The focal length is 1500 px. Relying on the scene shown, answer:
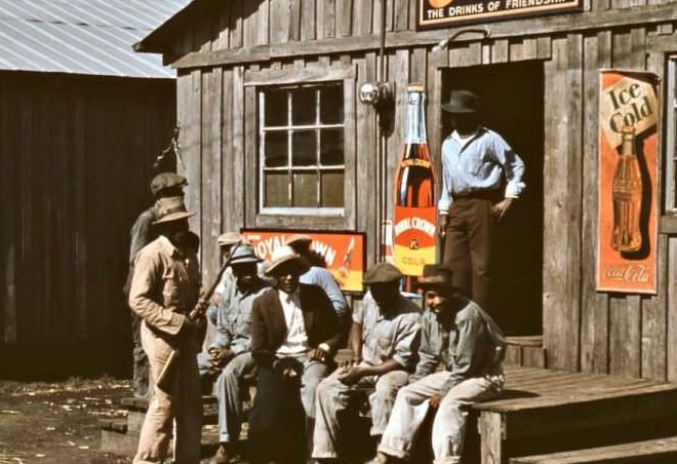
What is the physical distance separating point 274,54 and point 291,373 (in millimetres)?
3844

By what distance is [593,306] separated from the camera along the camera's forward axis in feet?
37.5

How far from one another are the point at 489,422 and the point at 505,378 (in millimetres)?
1631

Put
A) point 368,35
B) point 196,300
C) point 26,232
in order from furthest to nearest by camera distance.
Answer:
point 26,232 > point 368,35 > point 196,300

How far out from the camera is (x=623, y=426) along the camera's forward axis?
10866mm

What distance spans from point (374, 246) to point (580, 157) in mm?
2187

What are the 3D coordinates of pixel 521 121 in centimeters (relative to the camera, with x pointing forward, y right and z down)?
(1357, 164, -99)

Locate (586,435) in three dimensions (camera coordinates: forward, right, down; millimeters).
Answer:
(10806, 1771, 1458)

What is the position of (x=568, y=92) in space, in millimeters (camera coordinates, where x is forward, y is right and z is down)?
(11601, 1762, -1064)

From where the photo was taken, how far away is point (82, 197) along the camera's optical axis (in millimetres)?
17576

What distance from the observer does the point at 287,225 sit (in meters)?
13.6

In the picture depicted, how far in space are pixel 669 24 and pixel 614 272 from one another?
1.85m

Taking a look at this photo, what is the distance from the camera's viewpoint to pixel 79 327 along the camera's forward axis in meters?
17.6

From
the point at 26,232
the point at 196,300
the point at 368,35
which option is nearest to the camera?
the point at 196,300

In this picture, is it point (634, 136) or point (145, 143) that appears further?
point (145, 143)

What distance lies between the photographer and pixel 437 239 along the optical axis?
12394 millimetres

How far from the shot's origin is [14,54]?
1724 cm

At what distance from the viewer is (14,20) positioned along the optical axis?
62.8 feet

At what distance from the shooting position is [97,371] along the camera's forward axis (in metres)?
17.9

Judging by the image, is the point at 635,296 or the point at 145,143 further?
the point at 145,143

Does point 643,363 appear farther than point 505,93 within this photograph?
No

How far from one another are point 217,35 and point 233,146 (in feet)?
3.54

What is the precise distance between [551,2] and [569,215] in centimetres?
164
